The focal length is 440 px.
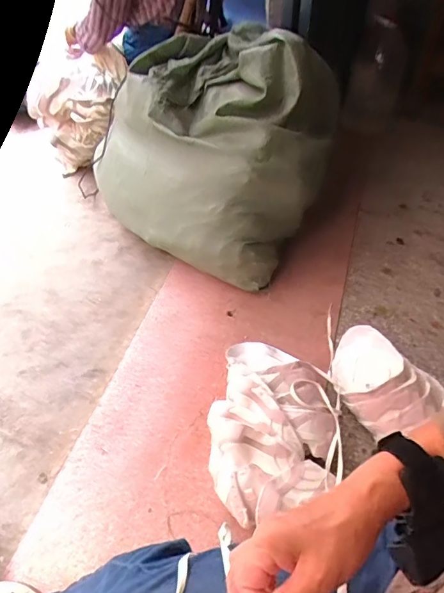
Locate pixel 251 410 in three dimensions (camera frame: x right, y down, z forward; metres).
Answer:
(0.058, 0.221, 0.845)

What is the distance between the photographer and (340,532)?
291 millimetres

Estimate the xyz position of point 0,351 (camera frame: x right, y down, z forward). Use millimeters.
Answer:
(-610, 152, 1200)

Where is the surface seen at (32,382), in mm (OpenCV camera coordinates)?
(-483, 219, 1110)

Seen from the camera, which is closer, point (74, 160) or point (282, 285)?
point (282, 285)

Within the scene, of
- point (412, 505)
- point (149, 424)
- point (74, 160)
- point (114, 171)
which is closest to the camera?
point (412, 505)

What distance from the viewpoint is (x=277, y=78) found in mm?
1072

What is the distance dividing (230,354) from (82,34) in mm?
1214

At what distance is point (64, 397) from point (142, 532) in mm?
387

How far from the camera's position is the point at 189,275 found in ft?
4.334

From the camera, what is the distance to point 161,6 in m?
1.411

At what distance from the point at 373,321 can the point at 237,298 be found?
0.379 m

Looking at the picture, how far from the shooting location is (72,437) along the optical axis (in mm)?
992

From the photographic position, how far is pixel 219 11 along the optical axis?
139.5 cm

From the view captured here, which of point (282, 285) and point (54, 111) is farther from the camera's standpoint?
point (54, 111)

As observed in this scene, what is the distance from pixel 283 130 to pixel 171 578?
991 mm

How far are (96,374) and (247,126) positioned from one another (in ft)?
2.412

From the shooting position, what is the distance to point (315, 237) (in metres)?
1.345

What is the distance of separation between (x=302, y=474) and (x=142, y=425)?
390mm

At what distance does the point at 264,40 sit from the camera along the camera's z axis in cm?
120.3

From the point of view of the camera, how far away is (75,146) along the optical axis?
1612mm

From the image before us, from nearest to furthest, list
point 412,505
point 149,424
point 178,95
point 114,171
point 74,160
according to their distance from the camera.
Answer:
point 412,505 < point 149,424 < point 178,95 < point 114,171 < point 74,160

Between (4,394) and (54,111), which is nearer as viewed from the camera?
(4,394)
